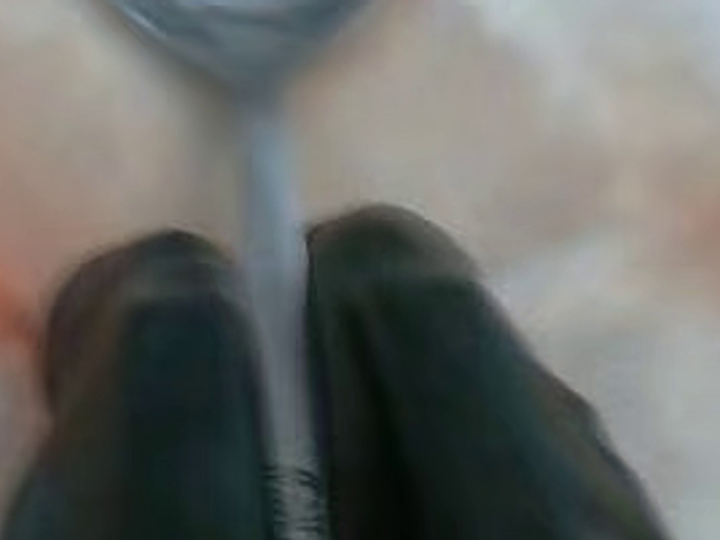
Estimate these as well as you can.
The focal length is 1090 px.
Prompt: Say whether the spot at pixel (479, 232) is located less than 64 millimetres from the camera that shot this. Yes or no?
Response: no

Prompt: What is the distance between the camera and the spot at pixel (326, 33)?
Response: approximately 126 millimetres

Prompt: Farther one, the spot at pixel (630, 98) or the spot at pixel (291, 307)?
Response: the spot at pixel (630, 98)

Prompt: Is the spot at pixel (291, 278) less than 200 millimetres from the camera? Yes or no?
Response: yes

